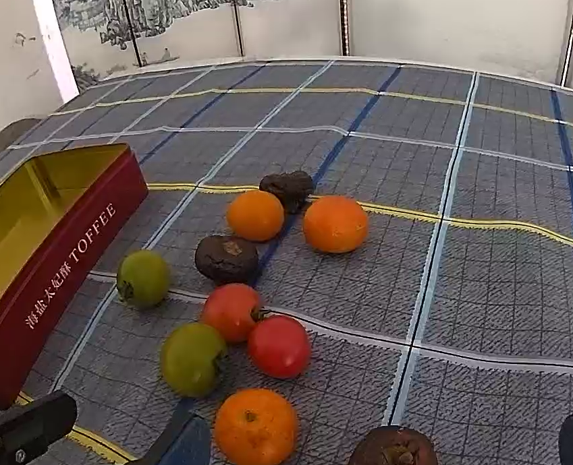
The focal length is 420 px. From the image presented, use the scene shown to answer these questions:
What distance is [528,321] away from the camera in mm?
195

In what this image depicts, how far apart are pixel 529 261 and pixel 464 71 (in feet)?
1.223

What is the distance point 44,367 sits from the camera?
0.783ft

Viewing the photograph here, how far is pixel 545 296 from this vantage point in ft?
0.671

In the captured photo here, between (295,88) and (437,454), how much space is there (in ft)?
1.485

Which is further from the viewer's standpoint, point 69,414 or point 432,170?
point 432,170

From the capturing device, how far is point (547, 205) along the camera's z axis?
267mm

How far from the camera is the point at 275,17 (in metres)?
1.056

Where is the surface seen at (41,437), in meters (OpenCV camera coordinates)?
(-0.093, 0.066, 0.117)

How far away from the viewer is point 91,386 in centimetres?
22.0

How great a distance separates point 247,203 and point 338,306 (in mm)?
94

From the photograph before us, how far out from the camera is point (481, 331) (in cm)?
19.8

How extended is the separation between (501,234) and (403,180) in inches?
3.61

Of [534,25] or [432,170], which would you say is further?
[534,25]

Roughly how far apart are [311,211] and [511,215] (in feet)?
0.465

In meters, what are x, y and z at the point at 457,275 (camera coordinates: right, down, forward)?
(0.102, 0.025, 0.232)

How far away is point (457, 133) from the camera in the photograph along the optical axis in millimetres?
366

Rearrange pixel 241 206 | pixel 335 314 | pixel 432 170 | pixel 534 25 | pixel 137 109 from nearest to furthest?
pixel 335 314, pixel 241 206, pixel 432 170, pixel 137 109, pixel 534 25

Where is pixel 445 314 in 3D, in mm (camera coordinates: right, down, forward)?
(87, 45, 213)

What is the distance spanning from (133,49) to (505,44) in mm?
1325

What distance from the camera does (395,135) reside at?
37.4 cm

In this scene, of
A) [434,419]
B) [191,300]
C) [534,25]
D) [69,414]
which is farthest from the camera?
[534,25]
